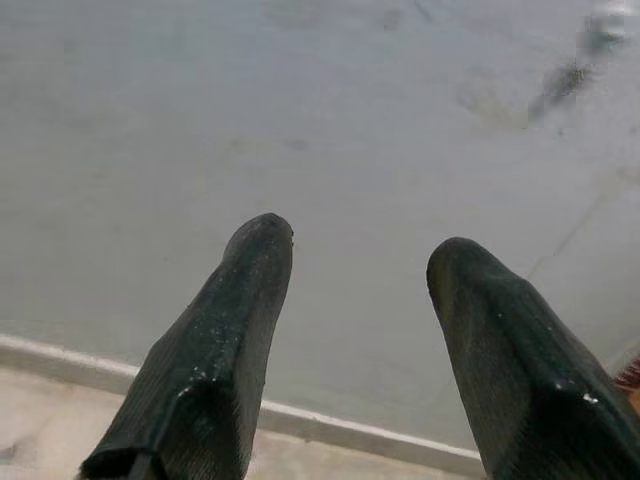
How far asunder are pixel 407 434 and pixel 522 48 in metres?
0.844

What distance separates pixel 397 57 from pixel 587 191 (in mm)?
361

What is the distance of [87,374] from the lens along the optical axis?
86.9cm

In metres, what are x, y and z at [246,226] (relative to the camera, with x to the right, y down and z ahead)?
(-0.017, -0.002, 0.097)

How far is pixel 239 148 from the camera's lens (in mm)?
597

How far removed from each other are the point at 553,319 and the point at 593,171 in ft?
2.151

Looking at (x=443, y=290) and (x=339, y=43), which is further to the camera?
(x=339, y=43)

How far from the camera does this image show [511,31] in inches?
19.72

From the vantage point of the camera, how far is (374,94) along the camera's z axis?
548 millimetres

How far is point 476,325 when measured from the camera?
0.075 m

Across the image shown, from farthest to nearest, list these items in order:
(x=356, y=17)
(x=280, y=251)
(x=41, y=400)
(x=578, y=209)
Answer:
(x=41, y=400) → (x=578, y=209) → (x=356, y=17) → (x=280, y=251)

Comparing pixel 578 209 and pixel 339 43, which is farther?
pixel 578 209

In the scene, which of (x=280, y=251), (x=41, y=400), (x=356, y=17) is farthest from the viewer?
(x=41, y=400)

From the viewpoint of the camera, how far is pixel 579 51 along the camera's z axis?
50.9 cm

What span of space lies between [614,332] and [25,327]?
117.6 centimetres

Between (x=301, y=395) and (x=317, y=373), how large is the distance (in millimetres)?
84

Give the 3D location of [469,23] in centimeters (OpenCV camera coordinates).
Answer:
(18.8, -25.9, 49.8)

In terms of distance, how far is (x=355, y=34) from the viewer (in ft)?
1.667

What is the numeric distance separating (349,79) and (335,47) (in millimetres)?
44

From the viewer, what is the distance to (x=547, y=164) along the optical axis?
59.4cm

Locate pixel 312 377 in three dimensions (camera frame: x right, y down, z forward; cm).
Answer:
(-1.1, 30.6, 86.2)

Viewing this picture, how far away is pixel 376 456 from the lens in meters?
0.978
